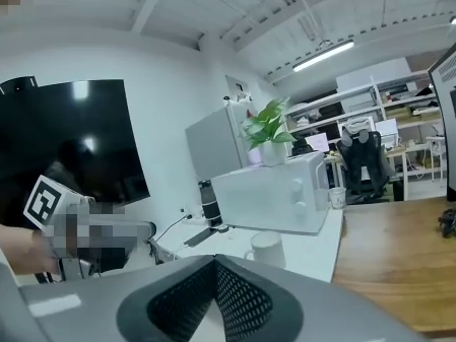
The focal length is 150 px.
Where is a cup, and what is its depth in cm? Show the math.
Pixel: (267, 248)
Edges: (252, 253), (283, 248)
Span in pixels = sqrt((283 - 252)^2 + (253 - 248)^2) = 31 px
Actual span: about 7.7 cm
Distance = focal length * actual span / span in pixels = 150 * 7.7 / 31 = 37.3 cm
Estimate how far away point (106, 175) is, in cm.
63.8
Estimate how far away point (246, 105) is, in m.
1.19
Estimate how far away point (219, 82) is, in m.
1.66
